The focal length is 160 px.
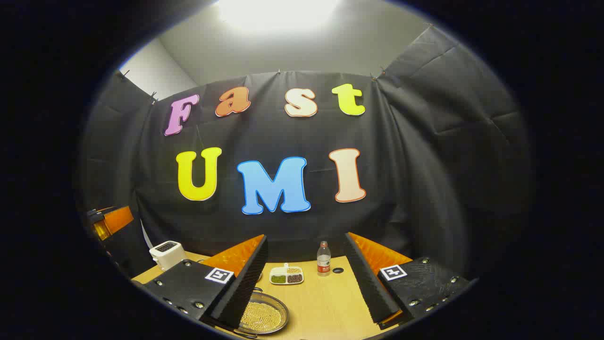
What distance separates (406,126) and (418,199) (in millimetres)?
462

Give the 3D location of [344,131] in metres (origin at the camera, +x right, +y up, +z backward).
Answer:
(0.222, 0.250, -0.754)

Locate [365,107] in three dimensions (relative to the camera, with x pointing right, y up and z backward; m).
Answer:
(0.381, 0.454, -0.786)

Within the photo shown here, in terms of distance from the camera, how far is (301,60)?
34.92 inches

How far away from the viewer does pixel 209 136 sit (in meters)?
0.70

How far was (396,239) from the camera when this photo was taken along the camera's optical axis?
26.15 inches

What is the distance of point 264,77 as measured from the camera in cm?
75.3

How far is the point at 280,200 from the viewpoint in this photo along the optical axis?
2.296 ft

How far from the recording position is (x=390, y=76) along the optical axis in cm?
69.9

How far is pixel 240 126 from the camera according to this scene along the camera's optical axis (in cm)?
71.5

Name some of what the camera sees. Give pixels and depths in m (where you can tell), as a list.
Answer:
- white toaster (167, 252)
- water bottle (323, 259)
- pot (262, 316)
- table (325, 302)
- divided tray (286, 276): 0.553 m

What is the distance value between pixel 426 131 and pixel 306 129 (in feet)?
2.12

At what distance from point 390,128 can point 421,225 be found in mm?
644

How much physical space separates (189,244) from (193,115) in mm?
923

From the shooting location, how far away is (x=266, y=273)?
58.5cm
